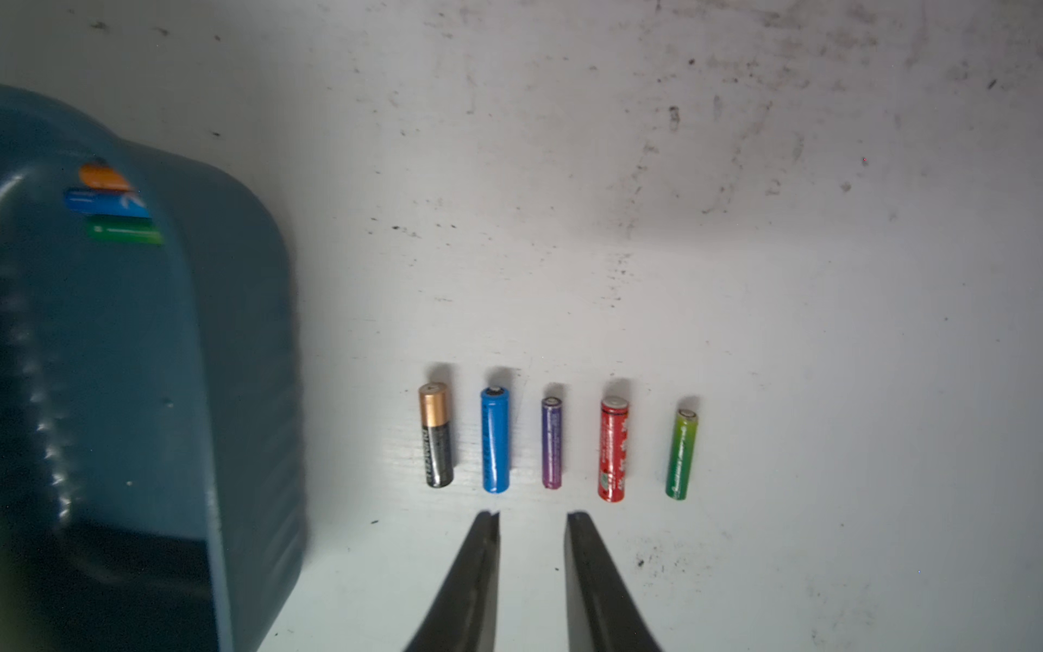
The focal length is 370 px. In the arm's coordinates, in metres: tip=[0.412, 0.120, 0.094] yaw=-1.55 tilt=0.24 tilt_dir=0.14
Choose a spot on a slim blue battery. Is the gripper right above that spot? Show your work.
Slim blue battery: at (494, 395)
Spot straight below the gripper: (528, 391)
Offset right in the image: about -0.016 m
Offset up in the image: about 0.001 m
Image right, in the arm's axes = (cos(yaw), sin(yaw)) = (cos(-1.55), sin(-1.55)) = (0.021, -1.000)
Image up, in the arm's axes = (-sin(yaw), cos(yaw)) = (1.000, 0.021)
Move = offset right * image right + offset up * image up = -0.016 * (0.021, -1.000) + 0.001 * (1.000, 0.021) = (0.001, 0.016) m
Target = tip + move = (0.412, 0.120) + (0.001, 0.016) = (0.413, 0.136) m
Distance to move = sqrt(0.001^2 + 0.016^2) = 0.016 m
Lined up (within 0.02 m)? 0.016 < 0.02, so yes
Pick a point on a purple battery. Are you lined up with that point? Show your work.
Purple battery: at (552, 403)
Spot straight below the gripper: (528, 391)
Offset right in the image: about 0.012 m
Offset up in the image: about -0.003 m
Image right, in the arm's axes = (cos(yaw), sin(yaw)) = (cos(-1.55), sin(-1.55)) = (0.021, -1.000)
Image up, in the arm's axes = (-sin(yaw), cos(yaw)) = (1.000, 0.021)
Move = offset right * image right + offset up * image up = 0.012 * (0.021, -1.000) + (-0.003) * (1.000, 0.021) = (-0.003, -0.012) m
Target = tip + move = (0.412, 0.120) + (-0.003, -0.012) = (0.409, 0.108) m
Distance to move = sqrt((-0.003)^2 + (-0.012)^2) = 0.012 m
Lined up (within 0.02 m)? 0.012 < 0.02, so yes
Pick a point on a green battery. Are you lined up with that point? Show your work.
Green battery: at (686, 424)
Spot straight below the gripper: (528, 391)
Offset right in the image: about 0.076 m
Offset up in the image: about -0.012 m
Image right, in the arm's axes = (cos(yaw), sin(yaw)) = (cos(-1.55), sin(-1.55)) = (0.021, -1.000)
Image up, in the arm's axes = (-sin(yaw), cos(yaw)) = (1.000, 0.021)
Move = offset right * image right + offset up * image up = 0.076 * (0.021, -1.000) + (-0.012) * (1.000, 0.021) = (-0.010, -0.076) m
Target = tip + move = (0.412, 0.120) + (-0.010, -0.076) = (0.402, 0.044) m
Distance to move = sqrt((-0.010)^2 + (-0.076)^2) = 0.077 m
Lined up (within 0.02 m)? 0.077 >= 0.02, so no
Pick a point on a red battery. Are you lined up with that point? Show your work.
Red battery: at (614, 406)
Spot straight below the gripper: (528, 391)
Offset right in the image: about 0.041 m
Offset up in the image: about -0.002 m
Image right, in the arm's axes = (cos(yaw), sin(yaw)) = (cos(-1.55), sin(-1.55)) = (0.021, -1.000)
Image up, in the arm's axes = (-sin(yaw), cos(yaw)) = (1.000, 0.021)
Move = offset right * image right + offset up * image up = 0.041 * (0.021, -1.000) + (-0.002) * (1.000, 0.021) = (-0.001, -0.041) m
Target = tip + move = (0.412, 0.120) + (-0.001, -0.041) = (0.411, 0.079) m
Distance to move = sqrt((-0.001)^2 + (-0.041)^2) = 0.041 m
Lined up (within 0.02 m)? 0.041 >= 0.02, so no
